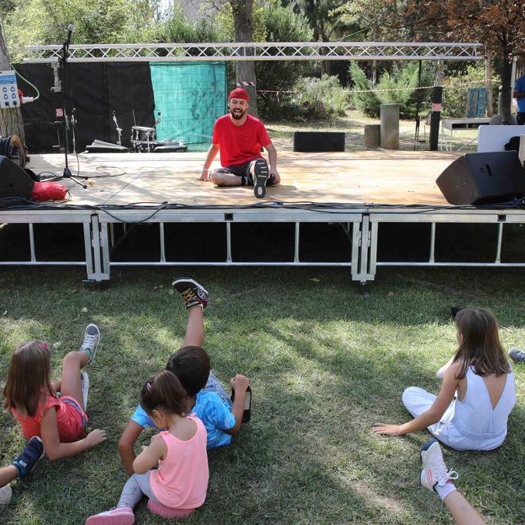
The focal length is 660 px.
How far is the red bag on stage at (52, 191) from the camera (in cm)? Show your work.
Opposite edges: (31, 191), (68, 191)
Real size: about 32.4 cm
Size in the image = 68 - 31 = 37 px
Distance = focal length * real size / size in the image = 660 * 32.4 / 37 = 577.9 cm
